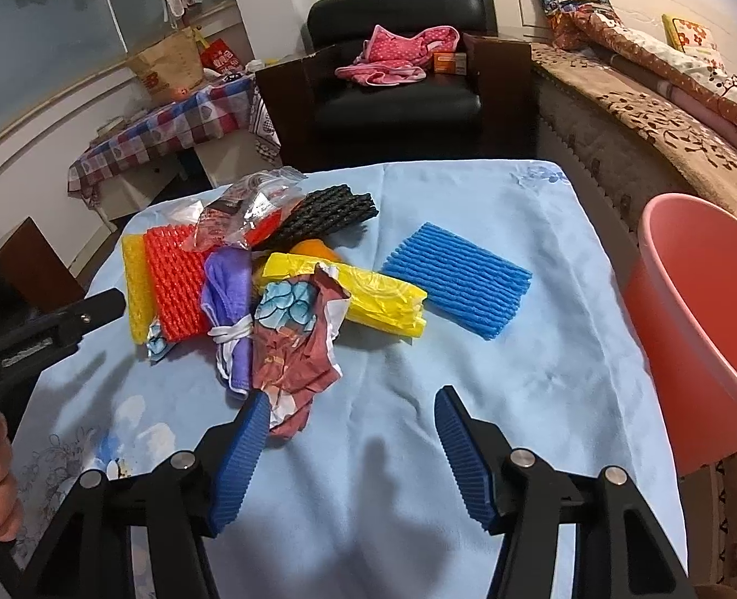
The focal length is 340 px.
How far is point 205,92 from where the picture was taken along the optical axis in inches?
39.31

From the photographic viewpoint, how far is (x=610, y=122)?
0.48 m

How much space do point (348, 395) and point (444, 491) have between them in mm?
74

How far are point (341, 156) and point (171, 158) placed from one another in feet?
3.97

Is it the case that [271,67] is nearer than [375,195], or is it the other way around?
[375,195]

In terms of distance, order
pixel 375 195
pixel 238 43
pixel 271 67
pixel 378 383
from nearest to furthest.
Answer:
1. pixel 378 383
2. pixel 375 195
3. pixel 271 67
4. pixel 238 43

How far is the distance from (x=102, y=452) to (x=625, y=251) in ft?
2.64

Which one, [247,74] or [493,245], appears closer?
[493,245]

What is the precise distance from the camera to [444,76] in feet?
3.43

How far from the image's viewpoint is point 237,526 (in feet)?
0.44

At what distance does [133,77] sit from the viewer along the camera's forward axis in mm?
1463

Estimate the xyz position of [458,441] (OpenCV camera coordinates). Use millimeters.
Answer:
(27, 42, 91)

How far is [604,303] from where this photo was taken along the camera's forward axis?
0.18 m

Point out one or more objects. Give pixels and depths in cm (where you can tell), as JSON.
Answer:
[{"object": "blue foam net", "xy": [458, 280]}, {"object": "purple cloth bag", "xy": [228, 293], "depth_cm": 19.1}, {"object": "yellow plastic bag", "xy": [379, 296], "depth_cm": 18.2}, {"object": "red foam net", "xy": [176, 282]}, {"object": "pink plastic bucket", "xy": [713, 315]}, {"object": "black foam net", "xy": [330, 211]}]

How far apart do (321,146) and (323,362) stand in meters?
1.14

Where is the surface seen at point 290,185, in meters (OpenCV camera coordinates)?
(-0.048, -0.071, 0.198)

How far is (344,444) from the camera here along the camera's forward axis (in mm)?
161

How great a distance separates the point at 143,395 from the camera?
20.0 cm
